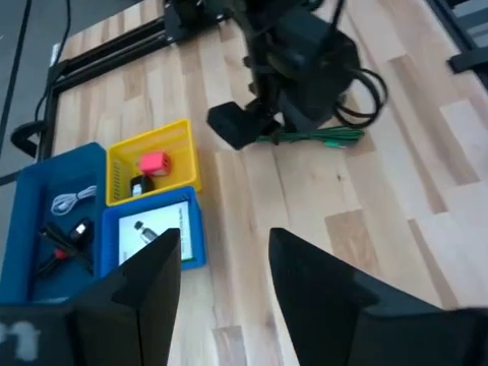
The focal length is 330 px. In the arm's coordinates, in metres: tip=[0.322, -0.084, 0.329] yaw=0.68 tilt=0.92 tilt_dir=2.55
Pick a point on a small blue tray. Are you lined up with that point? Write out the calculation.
Small blue tray: pixel (180, 194)
Spot straight below the gripper: (311, 335)
Offset right in the image: about -0.148 m
Offset up in the image: about 0.188 m
Image right, in the arm's axes = (cos(yaw), sin(yaw)) = (cos(0.68), sin(0.68)) = (0.778, 0.629)
Image up, in the arm's axes = (-sin(yaw), cos(yaw)) = (-0.629, 0.778)
Move = offset right * image right + offset up * image up = -0.148 * (0.778, 0.629) + 0.188 * (-0.629, 0.778) = (-0.233, 0.053) m
New position = tip + move = (0.322, -0.084) + (-0.233, 0.053) = (0.089, -0.031) m
Length of the move = sqrt((-0.233)^2 + 0.053^2) = 0.239 m
Lined up (within 0.02 m)? 0.239 >= 0.02, so no
